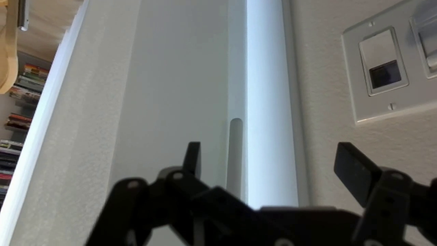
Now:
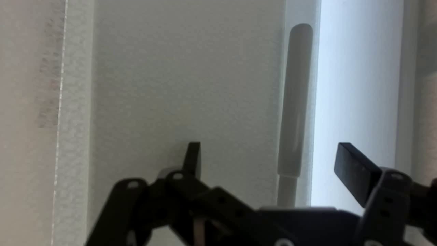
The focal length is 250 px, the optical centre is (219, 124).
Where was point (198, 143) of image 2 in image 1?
on the gripper
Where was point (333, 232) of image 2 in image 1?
on the gripper
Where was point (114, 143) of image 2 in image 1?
hidden
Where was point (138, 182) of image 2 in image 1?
on the gripper
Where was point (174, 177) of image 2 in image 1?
on the gripper
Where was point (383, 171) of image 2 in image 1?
on the gripper
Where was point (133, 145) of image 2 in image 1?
hidden
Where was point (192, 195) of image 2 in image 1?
on the gripper
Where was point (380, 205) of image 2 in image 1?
on the gripper
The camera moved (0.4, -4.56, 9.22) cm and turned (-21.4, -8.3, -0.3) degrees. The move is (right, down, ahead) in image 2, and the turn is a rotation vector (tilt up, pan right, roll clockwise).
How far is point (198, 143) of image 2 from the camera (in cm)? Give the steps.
In image 1: it moves with the camera, so can't triangulate
Estimated depth ~ 15.1 cm
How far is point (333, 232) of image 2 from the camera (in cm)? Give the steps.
In image 1: it moves with the camera, so can't triangulate
Estimated depth ~ 8.4 cm
